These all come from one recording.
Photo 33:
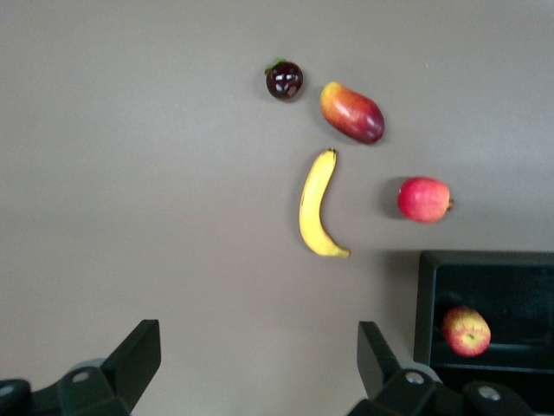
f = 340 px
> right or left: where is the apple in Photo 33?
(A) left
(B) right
(B)
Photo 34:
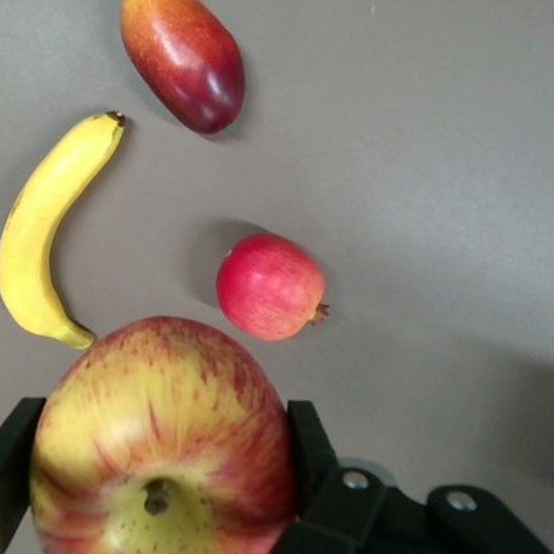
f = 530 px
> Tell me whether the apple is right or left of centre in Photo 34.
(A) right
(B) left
(B)
